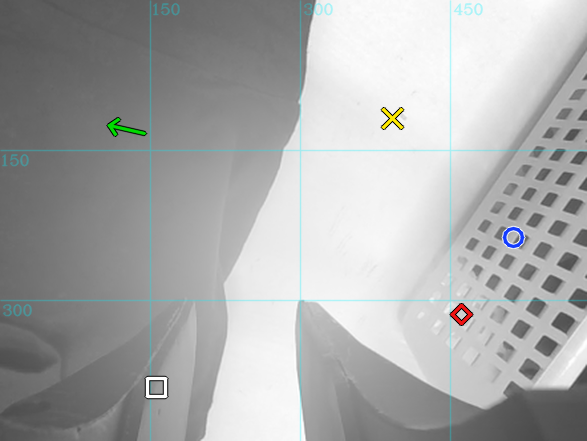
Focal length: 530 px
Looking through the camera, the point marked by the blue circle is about 23.9 cm away.
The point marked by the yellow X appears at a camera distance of 24.1 cm.
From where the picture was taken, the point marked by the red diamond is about 24.3 cm away.
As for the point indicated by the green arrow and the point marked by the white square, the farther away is the point indicated by the green arrow.
